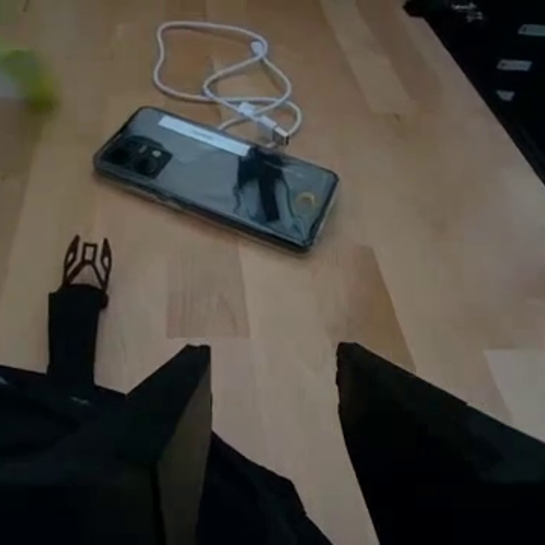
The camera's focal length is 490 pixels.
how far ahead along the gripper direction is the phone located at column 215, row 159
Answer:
Projected onto the approach axis, the distance from the fingertips to the phone located at column 215, row 159 comes to 24.5 cm.
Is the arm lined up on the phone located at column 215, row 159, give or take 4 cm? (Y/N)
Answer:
Y
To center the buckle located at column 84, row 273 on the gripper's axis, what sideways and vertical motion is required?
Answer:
To center the buckle located at column 84, row 273 on the tool axis, the gripper moves 8.9 cm left and 3.4 cm down.
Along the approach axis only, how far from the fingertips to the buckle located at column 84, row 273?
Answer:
Moving straight along its axis, the tool tip reaches the level of the buckle located at column 84, row 273 after 15.7 cm.
